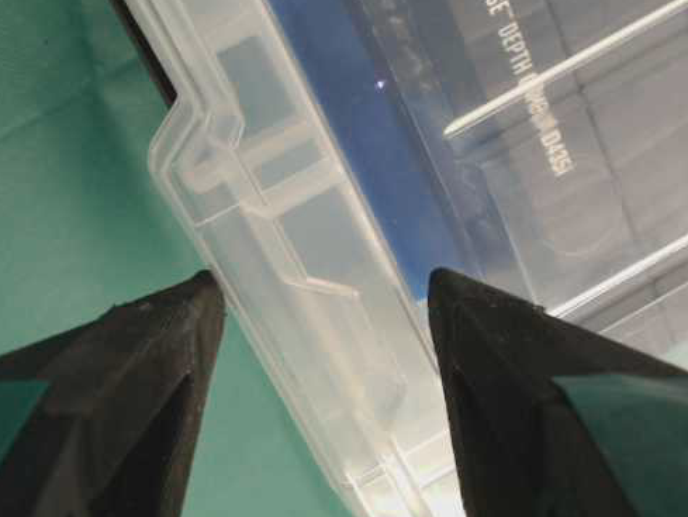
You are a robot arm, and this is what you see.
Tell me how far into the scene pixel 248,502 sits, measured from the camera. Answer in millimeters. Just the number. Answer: 358
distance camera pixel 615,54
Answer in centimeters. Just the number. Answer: 22.4
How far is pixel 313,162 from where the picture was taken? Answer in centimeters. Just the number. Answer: 17.4
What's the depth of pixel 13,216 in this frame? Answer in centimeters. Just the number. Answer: 29.6
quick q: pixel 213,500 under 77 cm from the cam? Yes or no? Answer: Yes
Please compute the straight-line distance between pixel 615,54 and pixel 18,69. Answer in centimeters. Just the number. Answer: 18.2
